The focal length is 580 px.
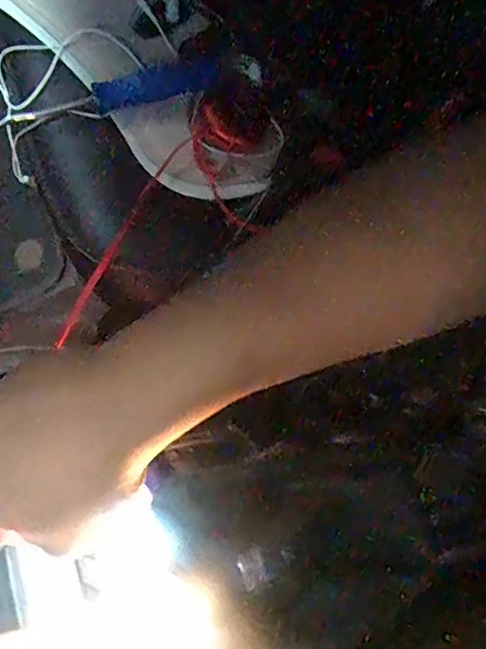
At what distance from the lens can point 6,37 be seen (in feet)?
1.347

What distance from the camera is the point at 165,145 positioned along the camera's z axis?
423 millimetres

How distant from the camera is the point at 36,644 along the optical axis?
36.7 centimetres

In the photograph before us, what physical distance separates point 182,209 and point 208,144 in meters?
0.055

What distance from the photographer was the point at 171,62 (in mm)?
438

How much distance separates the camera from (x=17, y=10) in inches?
15.80

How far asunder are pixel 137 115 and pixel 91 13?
0.088 meters

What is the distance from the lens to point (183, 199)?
426 mm

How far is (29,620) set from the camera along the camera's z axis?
0.381 meters

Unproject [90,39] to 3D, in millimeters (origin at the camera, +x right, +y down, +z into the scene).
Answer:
(-118, -218, 419)

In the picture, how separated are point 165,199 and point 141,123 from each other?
61 mm

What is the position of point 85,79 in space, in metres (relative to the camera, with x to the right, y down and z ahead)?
(-0.120, -0.185, 0.417)

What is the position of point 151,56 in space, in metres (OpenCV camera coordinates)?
(-0.073, -0.211, 0.434)

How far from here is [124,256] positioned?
1.363 ft

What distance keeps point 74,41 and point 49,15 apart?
2.6 centimetres

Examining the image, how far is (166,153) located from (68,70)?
9.7 cm

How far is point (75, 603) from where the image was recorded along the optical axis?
0.378 metres

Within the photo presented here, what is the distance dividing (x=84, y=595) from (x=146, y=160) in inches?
11.52
